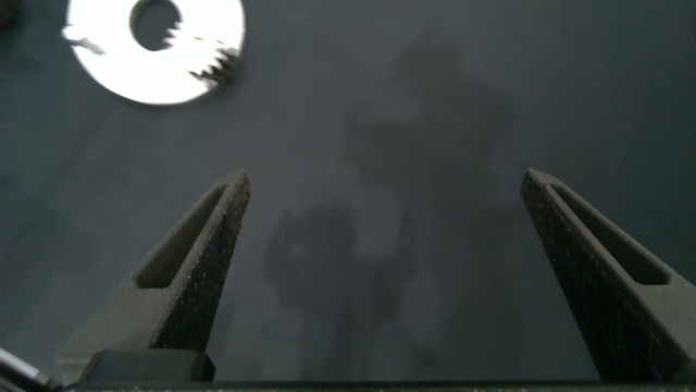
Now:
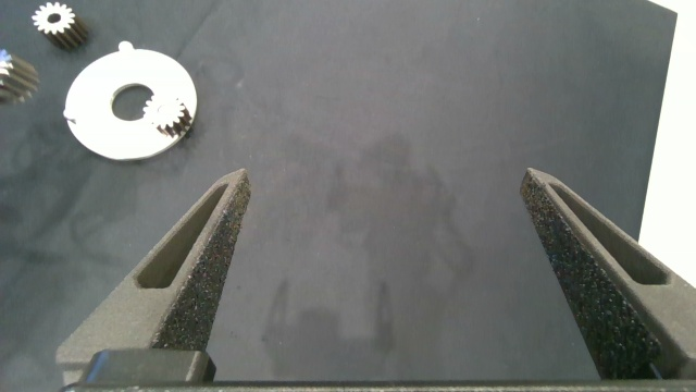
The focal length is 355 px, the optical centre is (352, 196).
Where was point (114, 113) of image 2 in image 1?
[135, 37]
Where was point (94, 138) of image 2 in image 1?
[106, 69]
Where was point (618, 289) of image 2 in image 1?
on the gripper
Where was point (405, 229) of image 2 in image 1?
[481, 241]
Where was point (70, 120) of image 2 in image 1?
[75, 41]
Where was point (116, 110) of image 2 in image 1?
[138, 32]
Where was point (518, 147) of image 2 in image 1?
[646, 155]
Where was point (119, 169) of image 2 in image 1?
[138, 114]
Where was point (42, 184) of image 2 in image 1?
[46, 121]
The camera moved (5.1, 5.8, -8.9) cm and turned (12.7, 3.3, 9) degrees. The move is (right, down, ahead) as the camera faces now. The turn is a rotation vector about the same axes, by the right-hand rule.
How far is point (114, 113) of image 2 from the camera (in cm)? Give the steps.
In image 1: (135, 37)
Lens distortion: small
Without the rotation = (135, 37) rotated by (-12.7, -3.3, -9) degrees = (104, 155)
Disparity in y = 155 - 113 = 42 px
Pixels from centre = 155 - 196 = -41 px
Depth = (focal length × move down - pixels from centre × move ahead) / disparity = (355 × 5.8 - (-41) × (-8.9)) / 42 = (2059 - 364.9) / 42 = 1694.1 / 42 = 40.3 cm
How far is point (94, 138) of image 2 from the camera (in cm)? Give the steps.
In image 1: (106, 69)
Lens distortion: small
Without the rotation = (106, 69) rotated by (-12.7, -3.3, -9) degrees = (75, 190)
Disparity in y = 190 - 138 = 52 px
Pixels from centre = 190 - 196 = -6 px
Depth = (focal length × move down - pixels from centre × move ahead) / disparity = (355 × 5.8 - (-6) × (-8.9)) / 52 = (2059 - 53.4) / 52 = 2005.6 / 52 = 38.6 cm
